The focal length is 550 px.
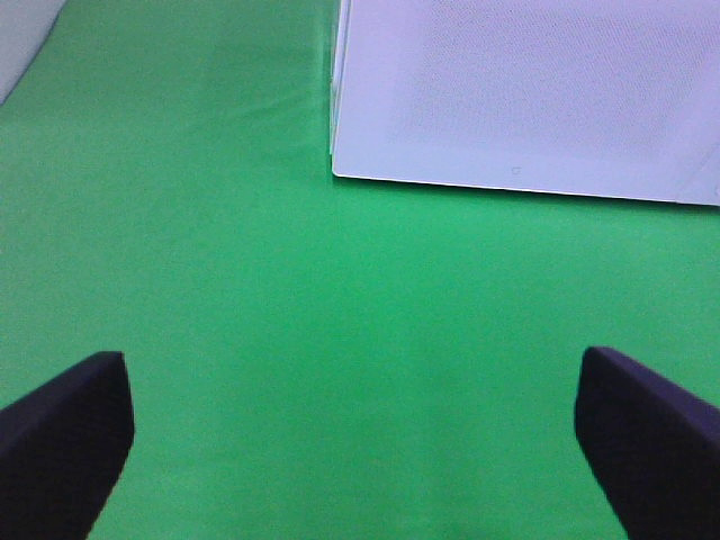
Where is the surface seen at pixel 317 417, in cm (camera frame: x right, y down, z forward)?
(-2.9, 12.5, 40.6)

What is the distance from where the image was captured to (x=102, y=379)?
107 millimetres

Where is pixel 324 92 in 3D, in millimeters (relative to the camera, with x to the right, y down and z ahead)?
(-40, -184, 668)

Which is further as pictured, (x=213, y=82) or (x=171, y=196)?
(x=213, y=82)

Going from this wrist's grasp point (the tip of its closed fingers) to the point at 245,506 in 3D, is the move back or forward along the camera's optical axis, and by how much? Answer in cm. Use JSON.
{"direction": "forward", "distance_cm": 24.2}

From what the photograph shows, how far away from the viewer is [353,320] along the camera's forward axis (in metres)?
0.463

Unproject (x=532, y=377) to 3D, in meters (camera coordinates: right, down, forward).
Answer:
(0.140, 0.105, 0.446)

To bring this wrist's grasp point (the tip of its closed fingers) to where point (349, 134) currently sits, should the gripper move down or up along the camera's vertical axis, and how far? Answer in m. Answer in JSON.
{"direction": "up", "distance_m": 0.134}

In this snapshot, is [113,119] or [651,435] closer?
[651,435]

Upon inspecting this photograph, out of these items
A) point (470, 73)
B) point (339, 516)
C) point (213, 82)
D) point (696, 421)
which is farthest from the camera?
point (213, 82)

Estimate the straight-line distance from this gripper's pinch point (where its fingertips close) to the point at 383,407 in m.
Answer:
0.309

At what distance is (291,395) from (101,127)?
0.363 meters

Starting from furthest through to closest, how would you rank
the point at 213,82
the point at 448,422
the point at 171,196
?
the point at 213,82, the point at 171,196, the point at 448,422

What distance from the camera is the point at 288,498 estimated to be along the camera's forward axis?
0.368m

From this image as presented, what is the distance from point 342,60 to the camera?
0.466 meters

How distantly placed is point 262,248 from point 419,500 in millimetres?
247

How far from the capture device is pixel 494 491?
38.5 cm

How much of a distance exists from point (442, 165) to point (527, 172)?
0.279 feet

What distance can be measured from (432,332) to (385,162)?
175mm

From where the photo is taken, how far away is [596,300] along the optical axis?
50.3 centimetres

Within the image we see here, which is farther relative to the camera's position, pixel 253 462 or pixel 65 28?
pixel 65 28

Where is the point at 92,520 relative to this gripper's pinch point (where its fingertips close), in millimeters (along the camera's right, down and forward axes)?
(-50, 20, -15)

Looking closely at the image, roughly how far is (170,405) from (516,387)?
0.262 meters

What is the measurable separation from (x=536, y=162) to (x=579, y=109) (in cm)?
6.5

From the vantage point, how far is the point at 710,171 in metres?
0.555

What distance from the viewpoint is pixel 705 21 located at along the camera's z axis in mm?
438

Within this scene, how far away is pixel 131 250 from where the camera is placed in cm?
48.6
